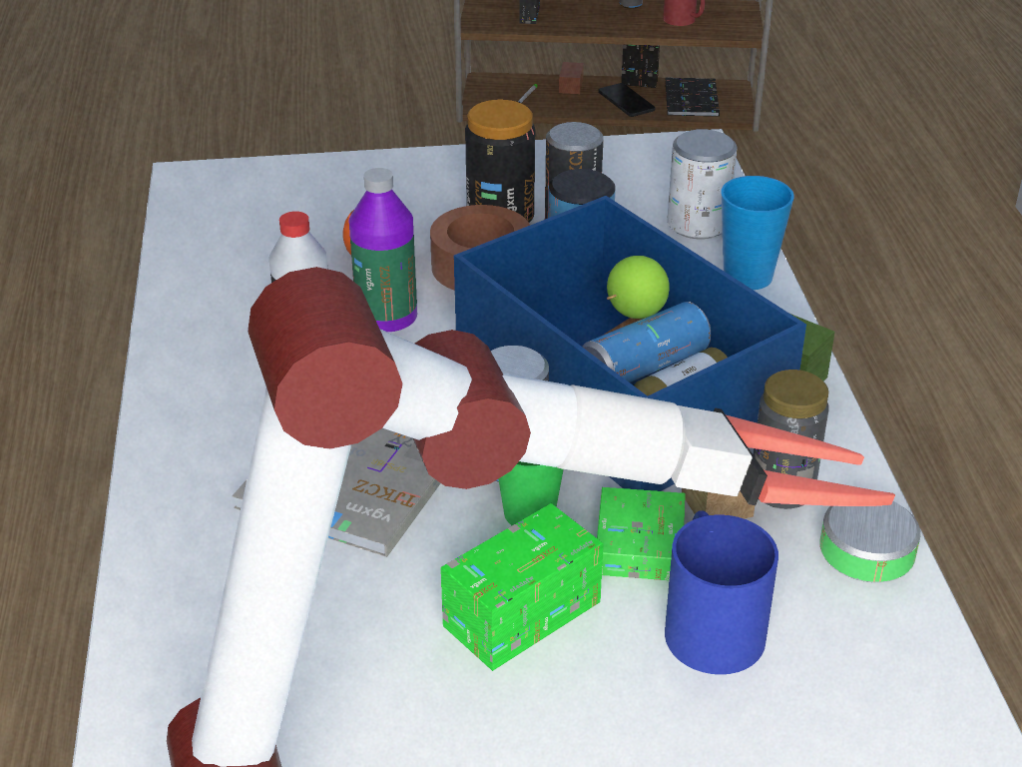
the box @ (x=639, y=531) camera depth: 1.3 meters
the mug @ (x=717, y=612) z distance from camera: 1.2 meters
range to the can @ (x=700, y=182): 1.7 meters
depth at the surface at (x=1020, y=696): 2.1 meters
